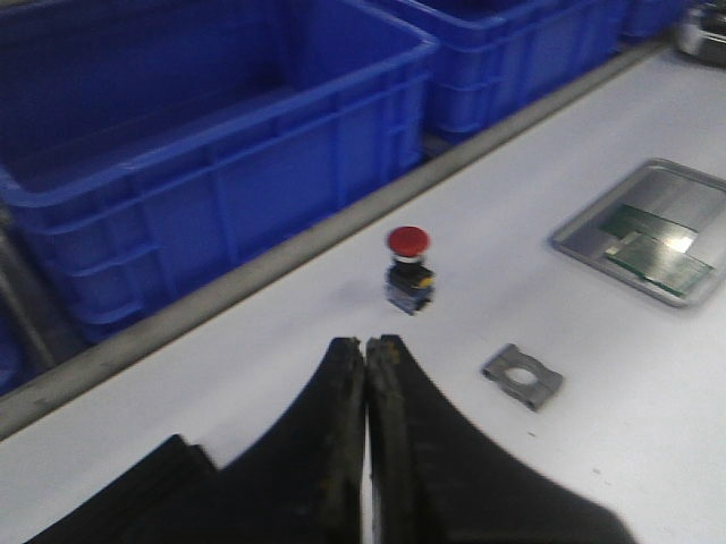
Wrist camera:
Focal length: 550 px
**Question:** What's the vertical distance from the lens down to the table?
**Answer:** 37.4 cm

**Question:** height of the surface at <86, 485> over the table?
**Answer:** 0.0 cm

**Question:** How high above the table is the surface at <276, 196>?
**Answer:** 9.0 cm

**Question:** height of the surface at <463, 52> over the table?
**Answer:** 15.2 cm

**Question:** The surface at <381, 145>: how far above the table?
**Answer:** 8.9 cm

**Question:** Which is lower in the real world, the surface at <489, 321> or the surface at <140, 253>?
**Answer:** the surface at <489, 321>

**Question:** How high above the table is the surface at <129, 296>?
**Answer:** 6.1 cm

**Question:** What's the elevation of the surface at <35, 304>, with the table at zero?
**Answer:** 5.2 cm

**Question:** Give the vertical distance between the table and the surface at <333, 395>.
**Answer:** 29.8 cm

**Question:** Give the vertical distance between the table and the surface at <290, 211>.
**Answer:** 6.4 cm

